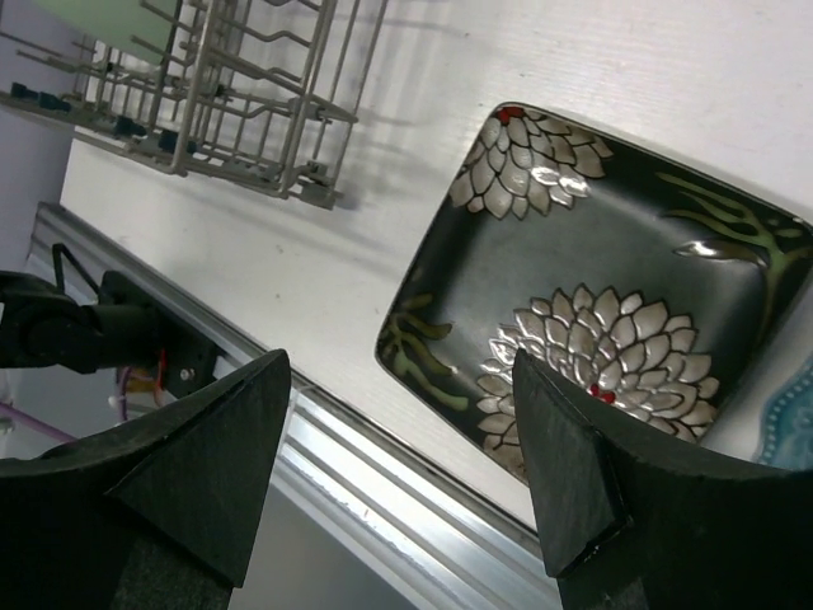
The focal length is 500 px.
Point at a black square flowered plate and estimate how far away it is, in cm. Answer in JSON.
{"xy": [577, 248], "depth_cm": 29.4}
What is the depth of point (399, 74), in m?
0.37
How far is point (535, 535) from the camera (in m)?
0.32
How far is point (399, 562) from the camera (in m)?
0.36
